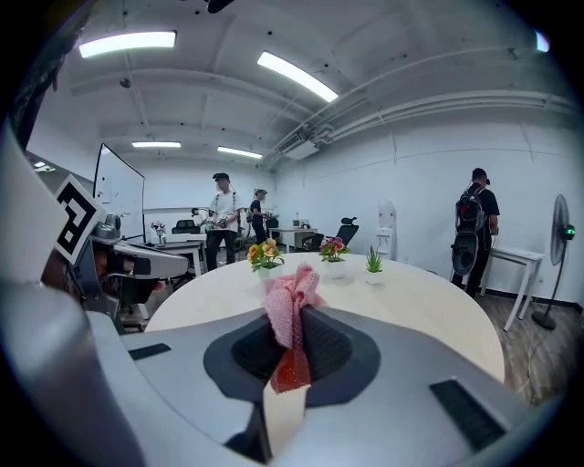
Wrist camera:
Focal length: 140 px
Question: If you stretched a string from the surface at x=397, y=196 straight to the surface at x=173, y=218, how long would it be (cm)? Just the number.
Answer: 571

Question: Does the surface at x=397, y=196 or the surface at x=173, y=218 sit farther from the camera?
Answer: surface at x=173, y=218

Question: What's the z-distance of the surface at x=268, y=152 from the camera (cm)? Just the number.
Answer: 384

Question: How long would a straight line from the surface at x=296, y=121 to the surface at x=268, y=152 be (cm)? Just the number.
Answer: 128

